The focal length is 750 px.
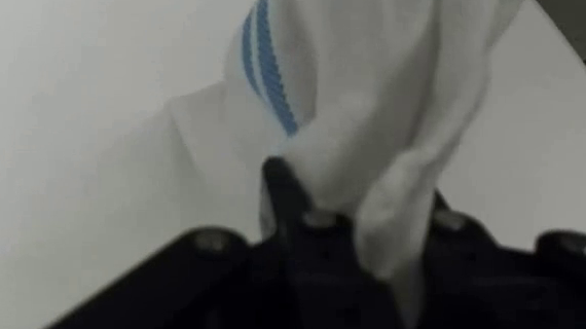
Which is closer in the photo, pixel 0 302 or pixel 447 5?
pixel 447 5

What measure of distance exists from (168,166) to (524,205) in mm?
159

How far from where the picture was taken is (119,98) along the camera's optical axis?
0.352m

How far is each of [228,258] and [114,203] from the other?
236 mm

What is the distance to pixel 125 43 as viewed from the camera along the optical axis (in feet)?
1.168

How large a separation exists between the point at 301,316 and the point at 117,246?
25.3 centimetres

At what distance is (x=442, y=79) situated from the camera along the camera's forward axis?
0.143m

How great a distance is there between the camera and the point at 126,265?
13.32 inches

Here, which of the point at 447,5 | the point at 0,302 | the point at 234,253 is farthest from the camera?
the point at 0,302

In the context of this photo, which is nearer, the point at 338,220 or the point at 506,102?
the point at 338,220

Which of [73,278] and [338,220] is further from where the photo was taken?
[73,278]

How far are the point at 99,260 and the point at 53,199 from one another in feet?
0.117

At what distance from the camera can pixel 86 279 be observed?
337 mm

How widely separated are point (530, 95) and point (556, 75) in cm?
1.5

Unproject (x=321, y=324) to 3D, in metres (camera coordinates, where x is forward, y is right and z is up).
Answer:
(0.099, 0.003, -0.020)

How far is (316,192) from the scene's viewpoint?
5.85 inches

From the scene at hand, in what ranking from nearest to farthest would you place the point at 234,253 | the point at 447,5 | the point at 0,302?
the point at 234,253, the point at 447,5, the point at 0,302

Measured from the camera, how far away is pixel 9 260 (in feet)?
1.107

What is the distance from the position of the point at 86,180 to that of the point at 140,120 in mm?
37

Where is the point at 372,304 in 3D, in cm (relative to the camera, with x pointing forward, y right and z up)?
(10.3, 1.0, -1.8)

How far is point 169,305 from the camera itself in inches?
4.15

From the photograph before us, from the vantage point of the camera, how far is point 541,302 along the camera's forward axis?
0.107m

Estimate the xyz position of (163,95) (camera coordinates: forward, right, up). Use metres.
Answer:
(0.352, -0.061, 0.033)
